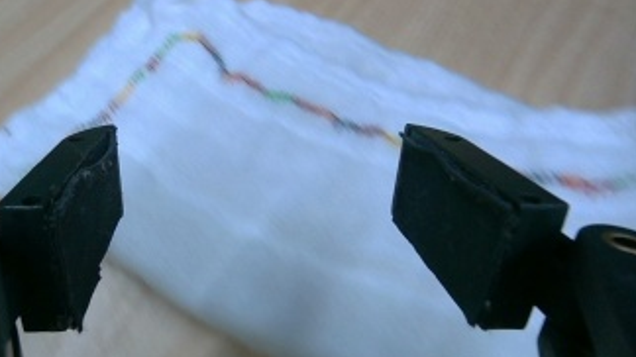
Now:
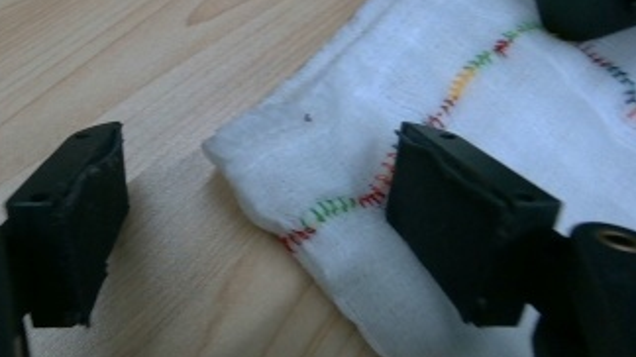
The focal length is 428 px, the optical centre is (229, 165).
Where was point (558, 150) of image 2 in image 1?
[287, 172]
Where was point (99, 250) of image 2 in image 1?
on the gripper
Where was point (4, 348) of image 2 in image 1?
on the gripper
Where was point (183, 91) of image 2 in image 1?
hidden
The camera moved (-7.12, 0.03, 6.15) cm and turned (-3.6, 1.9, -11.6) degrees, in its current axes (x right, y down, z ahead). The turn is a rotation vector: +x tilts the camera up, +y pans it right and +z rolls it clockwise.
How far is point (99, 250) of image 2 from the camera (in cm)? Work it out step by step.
Match in image 1: it moves with the camera, so can't triangulate
Depth by eye ≈ 7.8 cm
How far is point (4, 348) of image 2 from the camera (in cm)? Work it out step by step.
Match in image 1: it moves with the camera, so can't triangulate
Depth by eye ≈ 4.8 cm
